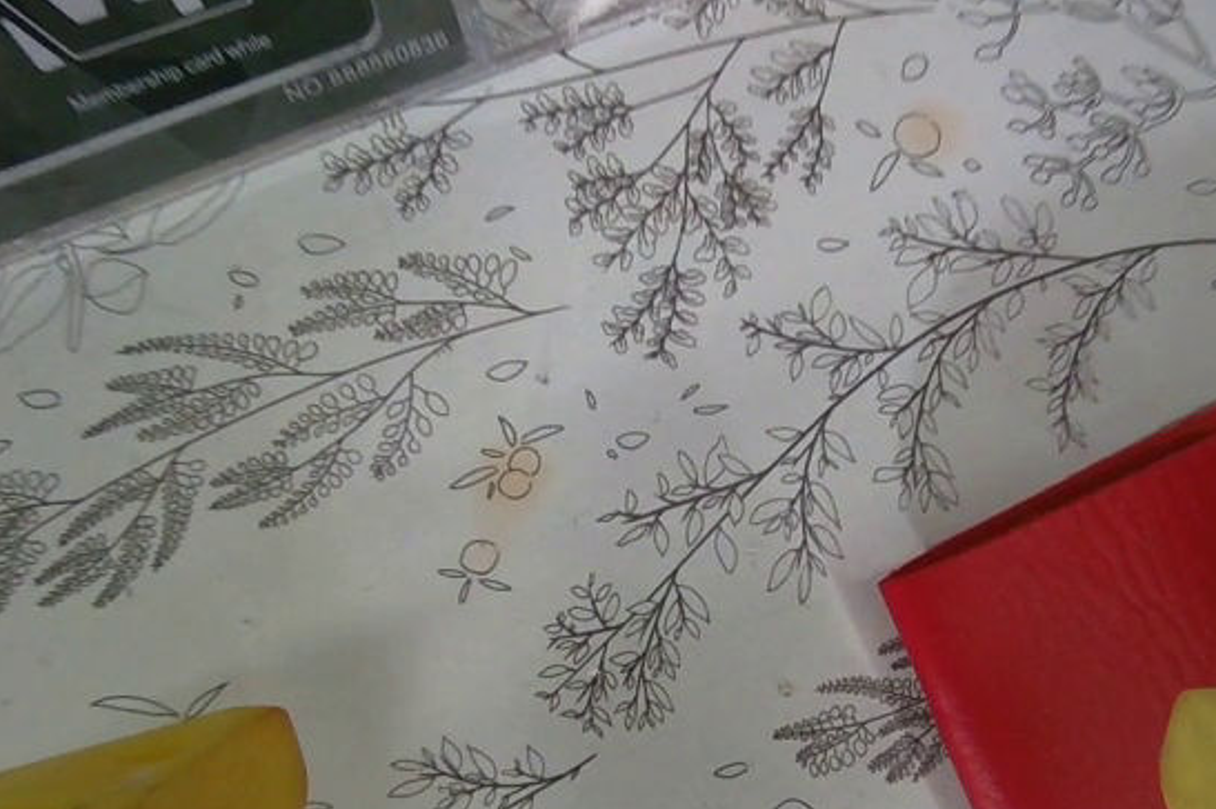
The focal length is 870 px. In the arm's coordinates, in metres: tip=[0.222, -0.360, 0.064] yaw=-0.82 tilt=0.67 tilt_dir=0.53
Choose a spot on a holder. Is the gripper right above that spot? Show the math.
Holder: pixel (1108, 647)
Going straight down, the gripper lands at: (679, 698)
Offset right in the picture ≈ 0.066 m
Offset up in the picture ≈ 0.008 m
Picture right, in the arm's axes = (cos(yaw), sin(yaw)) = (cos(-0.82), sin(-0.82)) = (0.682, -0.731)
Picture up, in the arm's axes = (-sin(yaw), cos(yaw)) = (0.731, 0.682)
Move = offset right · picture right + offset up · picture up = 0.066 · (0.682, -0.731) + 0.008 · (0.731, 0.682) = (0.051, -0.043) m
New position = tip + move = (0.222, -0.360) + (0.051, -0.043) = (0.273, -0.403) m
Distance to move = √(0.051² + (-0.043)²) = 0.067 m
Lined up (within 0.02 m)? 0.067 ≥ 0.02, so no
